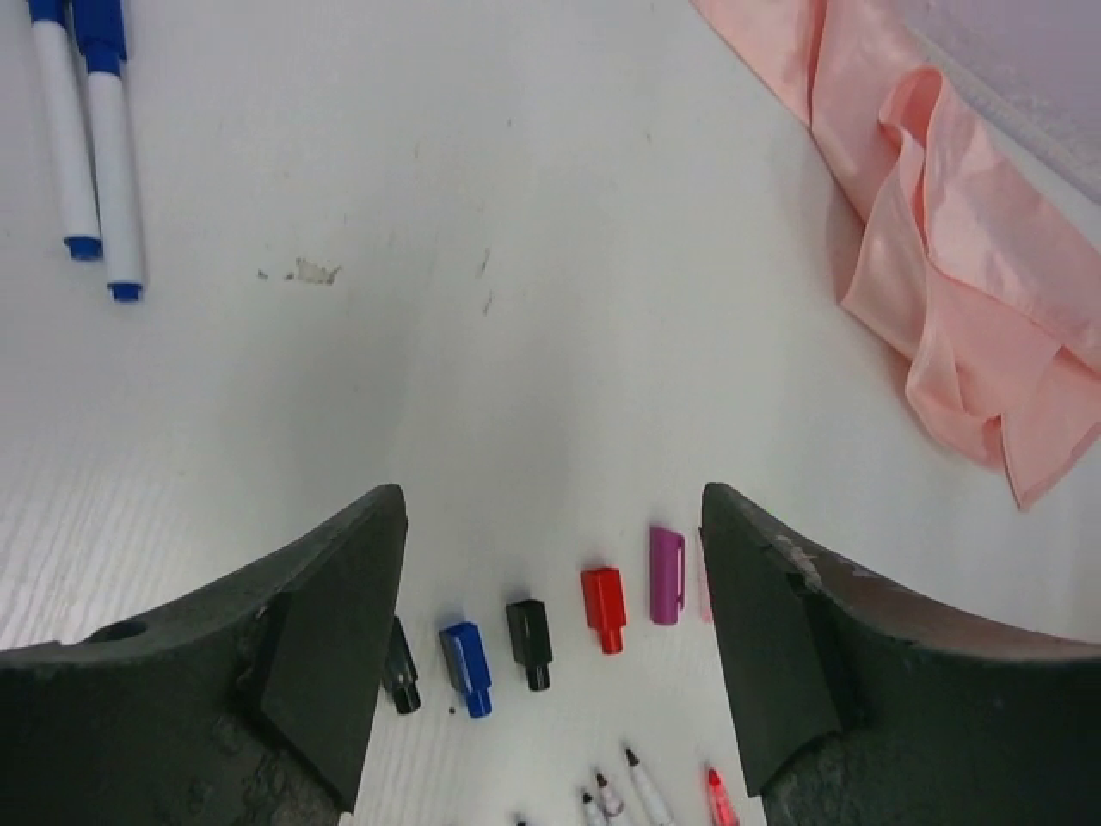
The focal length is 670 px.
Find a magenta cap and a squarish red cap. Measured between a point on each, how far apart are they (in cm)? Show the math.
Magenta cap: at (666, 542), depth ≈ 28.7 cm
Squarish red cap: at (606, 611), depth ≈ 26.9 cm
Gap across the image ≈ 3.6 cm
Depth gap = 28.7 - 26.9 = 1.8 cm
Total distance = √(gap across the image² + depth gap²) = √(3.6² + 1.8²) = 4.0 cm
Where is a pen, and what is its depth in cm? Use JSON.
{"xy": [66, 159], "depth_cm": 20.4}
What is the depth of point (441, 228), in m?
0.26
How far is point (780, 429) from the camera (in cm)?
33.6
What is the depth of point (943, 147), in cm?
38.2
